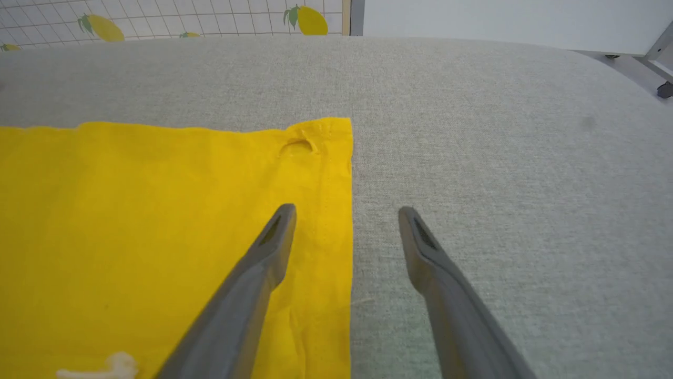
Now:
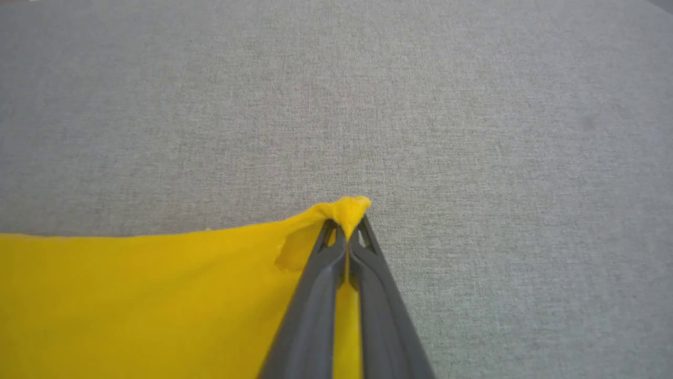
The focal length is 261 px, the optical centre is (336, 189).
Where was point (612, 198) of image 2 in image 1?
[563, 126]
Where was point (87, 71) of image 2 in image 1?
[164, 60]
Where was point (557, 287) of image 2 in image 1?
[531, 170]
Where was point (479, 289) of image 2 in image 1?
[464, 167]
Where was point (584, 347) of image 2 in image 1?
[570, 212]
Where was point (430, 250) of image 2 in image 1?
[419, 144]
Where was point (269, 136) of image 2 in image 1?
[295, 87]
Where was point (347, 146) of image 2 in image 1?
[352, 93]
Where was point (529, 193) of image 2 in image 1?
[493, 119]
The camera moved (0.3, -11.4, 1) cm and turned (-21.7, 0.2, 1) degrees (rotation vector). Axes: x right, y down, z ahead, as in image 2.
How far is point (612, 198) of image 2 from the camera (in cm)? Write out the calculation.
Match in image 1: (563, 126)
Lens distortion: too large to triangulate
Depth by eye ≈ 13.8 cm
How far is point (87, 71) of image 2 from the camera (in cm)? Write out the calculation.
Match in image 1: (164, 60)
Lens distortion: too large to triangulate
Depth by eye ≈ 16.1 cm
